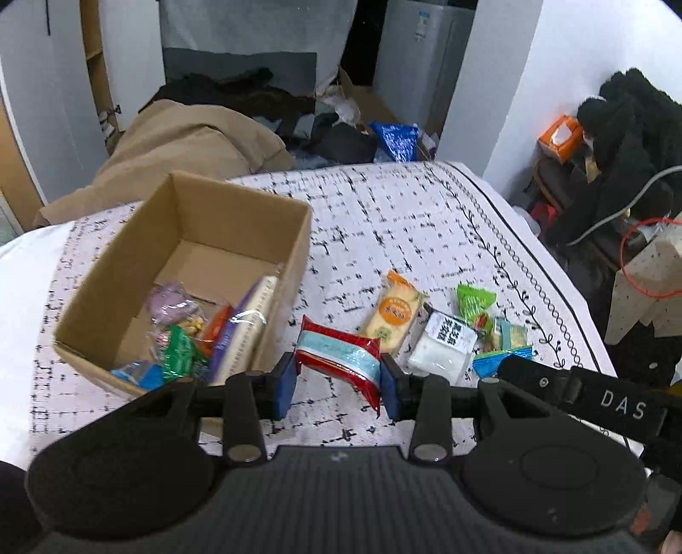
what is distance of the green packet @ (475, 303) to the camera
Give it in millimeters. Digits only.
295

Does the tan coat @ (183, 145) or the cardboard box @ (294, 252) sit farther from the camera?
tan coat

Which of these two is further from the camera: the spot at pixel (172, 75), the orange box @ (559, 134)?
spot at pixel (172, 75)

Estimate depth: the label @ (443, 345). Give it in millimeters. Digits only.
266

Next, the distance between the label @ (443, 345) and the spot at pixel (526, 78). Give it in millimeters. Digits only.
717

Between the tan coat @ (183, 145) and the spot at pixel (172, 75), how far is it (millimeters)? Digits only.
1119

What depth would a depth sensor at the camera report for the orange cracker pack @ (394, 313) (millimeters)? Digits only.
284

